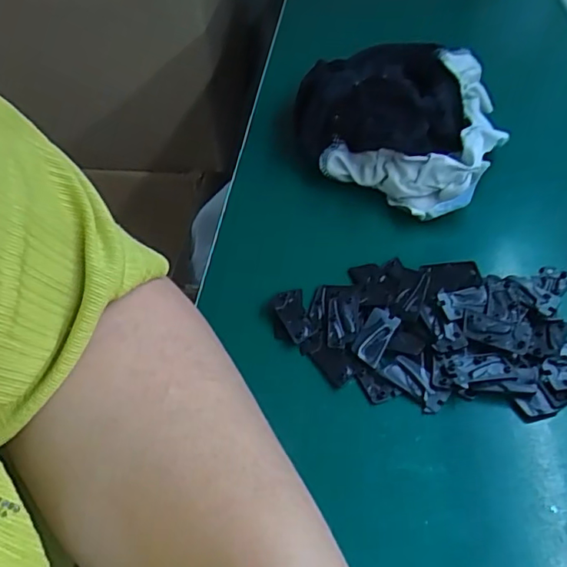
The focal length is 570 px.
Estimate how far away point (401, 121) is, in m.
0.377
